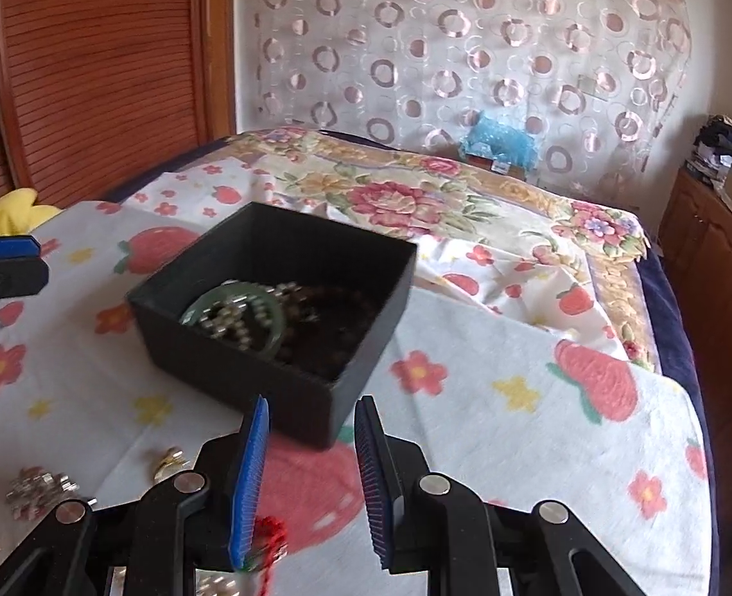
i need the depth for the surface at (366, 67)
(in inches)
Roughly 70 inches.
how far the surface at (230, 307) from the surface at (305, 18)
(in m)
About 2.09 meters apart.
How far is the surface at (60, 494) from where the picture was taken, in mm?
Approximately 135 millimeters.
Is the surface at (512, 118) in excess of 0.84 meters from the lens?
yes
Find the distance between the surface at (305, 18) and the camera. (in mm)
About 1699 millimeters from the camera.
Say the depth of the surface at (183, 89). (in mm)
Maybe 1061 millimeters.
